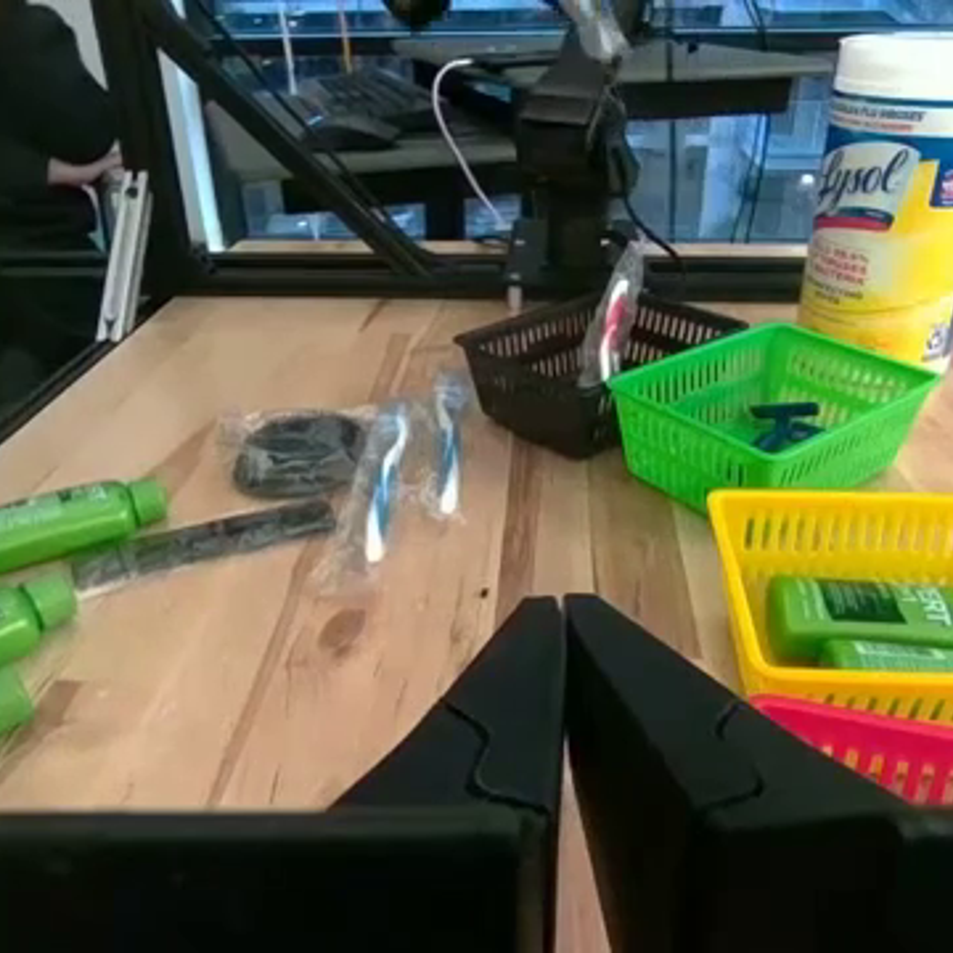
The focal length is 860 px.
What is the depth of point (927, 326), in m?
0.567
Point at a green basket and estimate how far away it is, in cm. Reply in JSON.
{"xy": [700, 374], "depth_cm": 50.1}
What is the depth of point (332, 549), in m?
0.428
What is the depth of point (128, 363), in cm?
64.8
